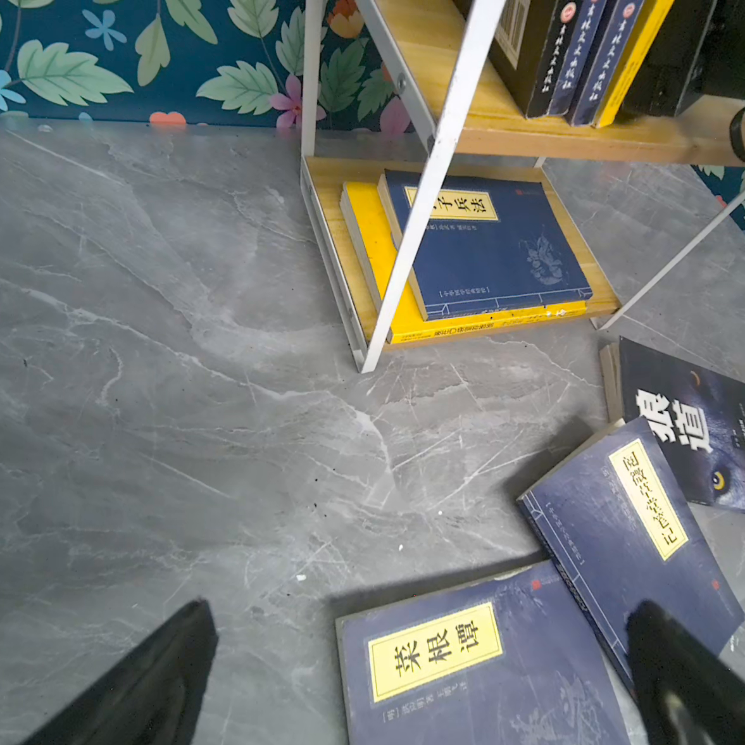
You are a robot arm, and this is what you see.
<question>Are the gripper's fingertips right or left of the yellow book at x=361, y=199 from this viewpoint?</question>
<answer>Right</answer>
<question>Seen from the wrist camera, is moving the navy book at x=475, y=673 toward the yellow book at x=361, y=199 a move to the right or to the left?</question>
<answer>Left</answer>
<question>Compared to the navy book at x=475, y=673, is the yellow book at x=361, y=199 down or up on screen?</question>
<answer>Up</answer>
